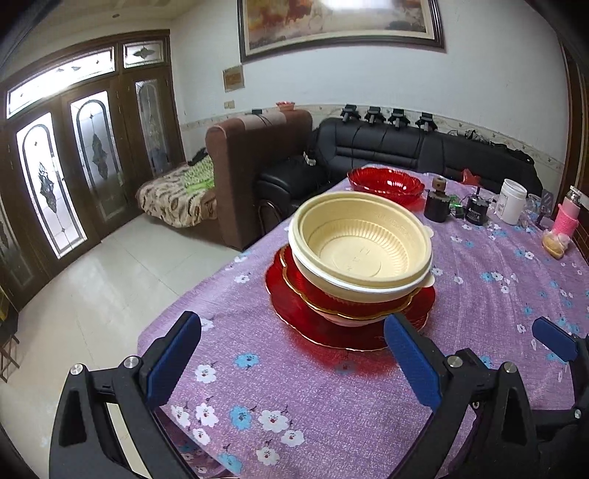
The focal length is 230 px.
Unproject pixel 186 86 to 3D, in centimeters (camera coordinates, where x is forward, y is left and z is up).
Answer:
(223.1, 144.7, 218.2)

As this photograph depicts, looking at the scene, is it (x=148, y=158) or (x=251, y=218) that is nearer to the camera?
(x=251, y=218)

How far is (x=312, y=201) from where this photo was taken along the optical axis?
0.25 meters

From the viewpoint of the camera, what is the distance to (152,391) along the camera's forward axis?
5.4 cm

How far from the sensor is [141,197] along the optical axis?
2.06 m

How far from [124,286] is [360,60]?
257.7 centimetres

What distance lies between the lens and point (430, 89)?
3.687 ft

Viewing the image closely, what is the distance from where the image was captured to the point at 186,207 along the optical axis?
164.1 cm

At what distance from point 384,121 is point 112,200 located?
3038mm

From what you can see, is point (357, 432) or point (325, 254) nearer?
point (357, 432)

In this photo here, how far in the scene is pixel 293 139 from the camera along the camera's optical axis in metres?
1.61

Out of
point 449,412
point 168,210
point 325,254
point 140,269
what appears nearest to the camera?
point 449,412

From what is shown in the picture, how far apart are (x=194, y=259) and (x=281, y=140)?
1.10 m

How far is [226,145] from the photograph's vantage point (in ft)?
3.78

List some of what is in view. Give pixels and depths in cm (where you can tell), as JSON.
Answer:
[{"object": "gold-rimmed red bowl", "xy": [313, 291]}, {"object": "purple flowered tablecloth", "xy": [258, 398], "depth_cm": 17.6}, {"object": "big red plate", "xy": [295, 317], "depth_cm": 20.9}]

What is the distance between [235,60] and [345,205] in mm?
2526

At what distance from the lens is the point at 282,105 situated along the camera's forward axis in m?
1.55

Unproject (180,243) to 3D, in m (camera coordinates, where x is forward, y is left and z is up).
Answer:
(1.821, 0.993, 0.036)
